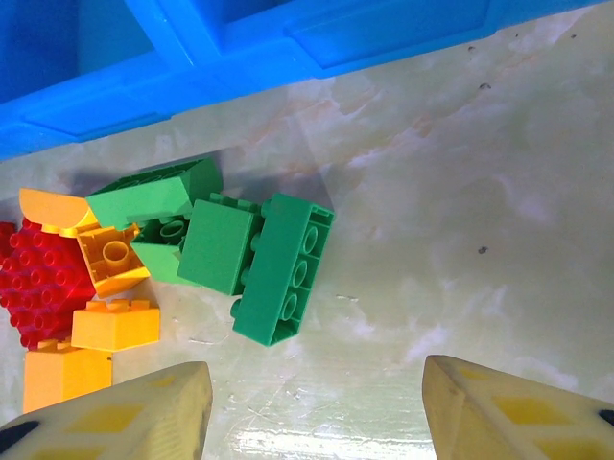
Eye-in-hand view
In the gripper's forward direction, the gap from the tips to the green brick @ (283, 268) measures 6.6 cm.
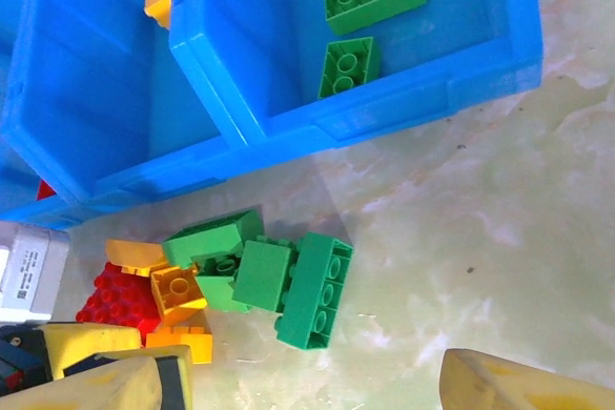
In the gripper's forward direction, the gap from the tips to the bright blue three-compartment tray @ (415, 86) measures 14.1 cm.
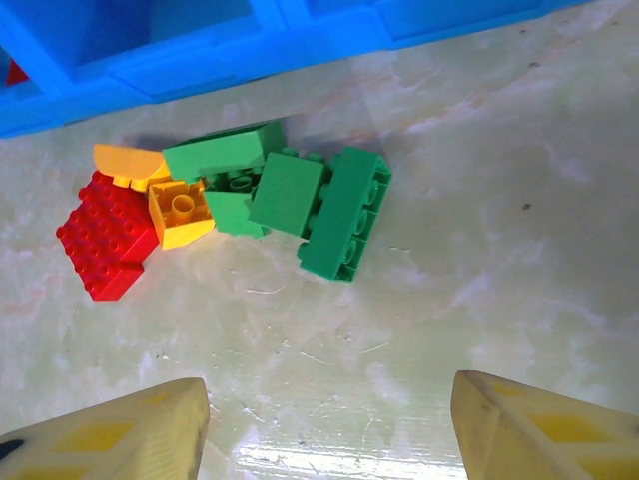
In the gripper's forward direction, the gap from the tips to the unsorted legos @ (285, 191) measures 12.1 cm.
